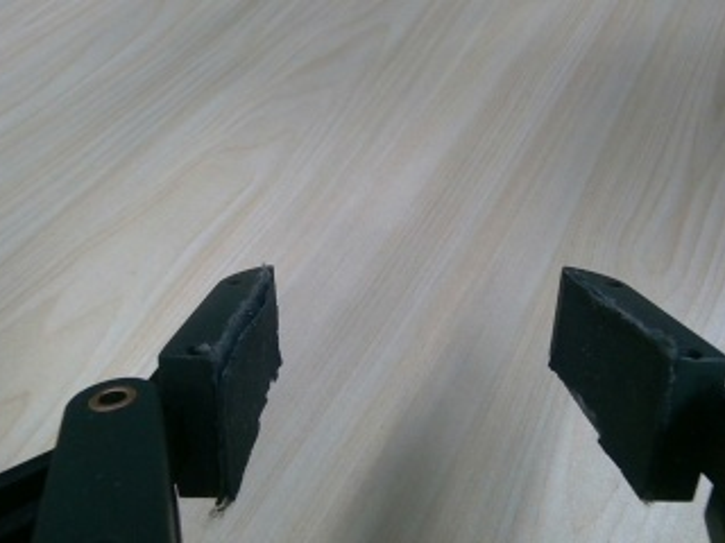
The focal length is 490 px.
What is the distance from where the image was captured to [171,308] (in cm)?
18.0

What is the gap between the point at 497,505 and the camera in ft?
0.457

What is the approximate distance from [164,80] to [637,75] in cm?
23.6

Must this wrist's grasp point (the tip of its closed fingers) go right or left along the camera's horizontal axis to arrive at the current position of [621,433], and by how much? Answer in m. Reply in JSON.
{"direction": "right", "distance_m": 0.030}

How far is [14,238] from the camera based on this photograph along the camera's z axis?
202mm

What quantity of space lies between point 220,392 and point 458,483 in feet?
0.322

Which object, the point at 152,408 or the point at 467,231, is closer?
the point at 152,408

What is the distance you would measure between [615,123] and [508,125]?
4.8 cm

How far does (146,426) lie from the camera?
2.46 inches

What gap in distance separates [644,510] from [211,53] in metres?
0.274

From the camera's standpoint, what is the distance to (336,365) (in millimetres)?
165

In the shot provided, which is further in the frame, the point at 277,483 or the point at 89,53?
the point at 89,53

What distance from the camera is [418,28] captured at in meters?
0.264

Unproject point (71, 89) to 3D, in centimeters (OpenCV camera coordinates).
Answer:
(-14.8, -9.3, 25.2)

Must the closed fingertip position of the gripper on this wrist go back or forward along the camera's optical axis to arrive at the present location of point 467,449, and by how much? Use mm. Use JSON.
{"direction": "forward", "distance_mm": 35}

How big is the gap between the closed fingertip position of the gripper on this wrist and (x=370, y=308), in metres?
0.063

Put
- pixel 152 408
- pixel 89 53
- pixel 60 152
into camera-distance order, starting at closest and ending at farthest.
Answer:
pixel 152 408 < pixel 60 152 < pixel 89 53

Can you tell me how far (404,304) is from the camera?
0.176 meters

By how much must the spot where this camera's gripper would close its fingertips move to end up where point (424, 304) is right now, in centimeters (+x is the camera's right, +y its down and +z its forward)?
(1.0, 0.4, 6.2)

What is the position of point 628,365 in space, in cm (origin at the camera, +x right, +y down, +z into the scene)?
(4.2, 1.5, 7.7)

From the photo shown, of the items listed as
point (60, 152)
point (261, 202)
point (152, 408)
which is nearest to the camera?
point (152, 408)

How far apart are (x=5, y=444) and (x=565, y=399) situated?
178 mm

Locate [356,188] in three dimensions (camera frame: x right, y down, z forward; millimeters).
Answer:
(-2, -35, 206)

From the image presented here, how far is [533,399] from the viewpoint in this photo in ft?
0.508

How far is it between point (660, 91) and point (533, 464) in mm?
189

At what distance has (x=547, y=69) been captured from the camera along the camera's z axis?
241mm

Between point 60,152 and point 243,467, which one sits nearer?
point 243,467
